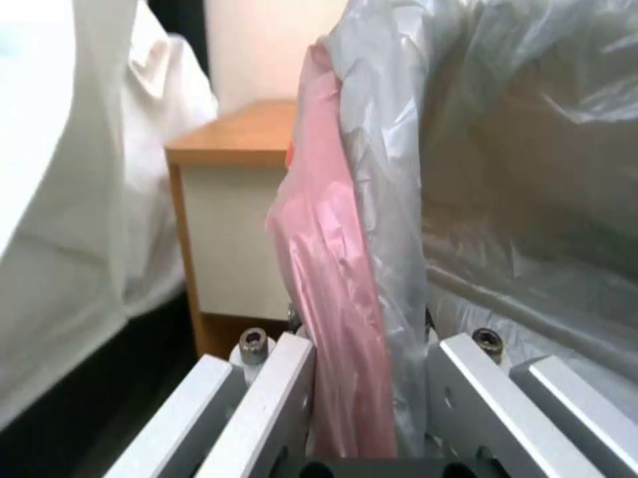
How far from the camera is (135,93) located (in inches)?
16.13

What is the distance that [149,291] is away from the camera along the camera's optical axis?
40.7cm

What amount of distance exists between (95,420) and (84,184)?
0.933 ft

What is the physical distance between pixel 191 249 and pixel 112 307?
124 mm

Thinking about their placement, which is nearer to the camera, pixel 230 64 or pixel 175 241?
pixel 175 241

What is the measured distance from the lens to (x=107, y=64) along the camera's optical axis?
15.2 cm

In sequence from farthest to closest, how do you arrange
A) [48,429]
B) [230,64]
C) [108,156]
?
[230,64], [48,429], [108,156]

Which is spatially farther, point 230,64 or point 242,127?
point 230,64

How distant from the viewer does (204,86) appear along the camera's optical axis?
57.3cm

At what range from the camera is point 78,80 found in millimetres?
141

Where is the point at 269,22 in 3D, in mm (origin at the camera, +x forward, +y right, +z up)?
(594, -92, 299)

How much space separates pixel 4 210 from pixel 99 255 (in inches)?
5.12

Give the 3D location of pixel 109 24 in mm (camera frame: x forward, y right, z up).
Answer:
(142, -93, 72)

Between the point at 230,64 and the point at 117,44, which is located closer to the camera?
the point at 117,44

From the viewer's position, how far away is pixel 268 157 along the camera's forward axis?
31.4 cm

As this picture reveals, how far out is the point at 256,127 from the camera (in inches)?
16.25

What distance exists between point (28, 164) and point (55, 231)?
110 mm

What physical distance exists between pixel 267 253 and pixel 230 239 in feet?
0.140

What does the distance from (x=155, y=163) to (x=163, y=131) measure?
0.046 meters

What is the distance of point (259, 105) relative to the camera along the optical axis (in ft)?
1.934

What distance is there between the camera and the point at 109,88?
0.534 feet

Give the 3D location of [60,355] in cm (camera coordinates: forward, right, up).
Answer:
(24.7, -19.9, -6.8)

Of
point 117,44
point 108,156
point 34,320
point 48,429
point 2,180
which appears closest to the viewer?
point 2,180
